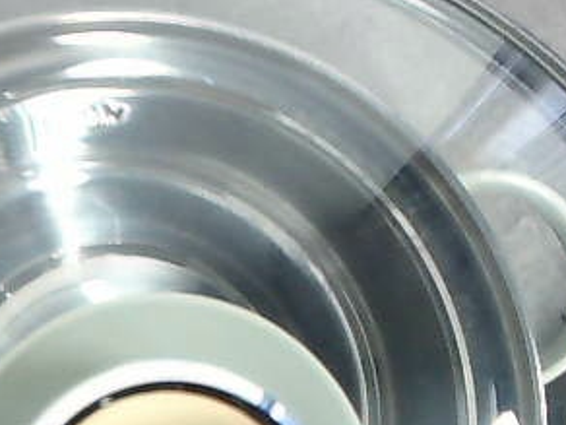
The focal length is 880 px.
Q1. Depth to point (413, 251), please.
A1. ~274 millimeters

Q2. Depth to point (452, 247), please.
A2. ~261 millimeters

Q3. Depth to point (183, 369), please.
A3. ~116 millimeters

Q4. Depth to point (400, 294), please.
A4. ~283 millimeters

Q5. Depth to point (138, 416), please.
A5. ~112 millimeters

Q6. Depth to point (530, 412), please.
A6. ~259 millimeters

